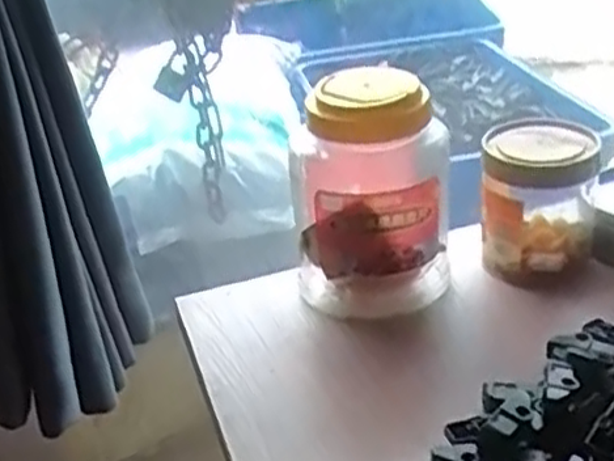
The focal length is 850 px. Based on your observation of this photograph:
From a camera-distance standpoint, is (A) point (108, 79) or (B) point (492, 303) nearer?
(B) point (492, 303)

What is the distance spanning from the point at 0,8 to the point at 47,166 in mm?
135

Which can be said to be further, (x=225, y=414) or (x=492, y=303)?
(x=492, y=303)

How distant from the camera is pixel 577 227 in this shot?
0.670 metres

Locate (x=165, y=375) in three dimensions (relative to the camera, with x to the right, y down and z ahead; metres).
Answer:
(-0.232, 0.238, 1.388)

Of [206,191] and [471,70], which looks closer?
[206,191]

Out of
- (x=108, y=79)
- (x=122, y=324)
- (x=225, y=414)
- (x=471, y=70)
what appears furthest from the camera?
(x=471, y=70)

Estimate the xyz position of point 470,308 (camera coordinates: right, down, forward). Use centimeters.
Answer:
(12.7, 6.0, 65.5)

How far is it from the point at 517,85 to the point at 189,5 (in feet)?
2.486

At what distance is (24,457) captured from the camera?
1.183 m

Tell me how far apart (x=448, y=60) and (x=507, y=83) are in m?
0.178

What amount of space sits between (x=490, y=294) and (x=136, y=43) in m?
0.558

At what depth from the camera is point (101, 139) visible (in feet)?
3.864

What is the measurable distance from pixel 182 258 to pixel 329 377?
0.634 m

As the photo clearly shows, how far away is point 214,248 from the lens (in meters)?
1.197

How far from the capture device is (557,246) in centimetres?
64.3

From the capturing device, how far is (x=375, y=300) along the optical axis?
646 mm

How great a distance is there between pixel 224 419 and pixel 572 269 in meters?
0.303

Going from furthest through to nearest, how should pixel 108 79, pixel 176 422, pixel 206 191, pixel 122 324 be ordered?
pixel 176 422, pixel 206 191, pixel 108 79, pixel 122 324

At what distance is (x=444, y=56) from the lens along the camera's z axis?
173.3cm

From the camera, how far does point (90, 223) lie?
29.74 inches

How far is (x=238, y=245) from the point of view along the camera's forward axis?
120.4 cm

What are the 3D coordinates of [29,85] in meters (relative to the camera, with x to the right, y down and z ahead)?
(-0.225, -0.117, 0.684)
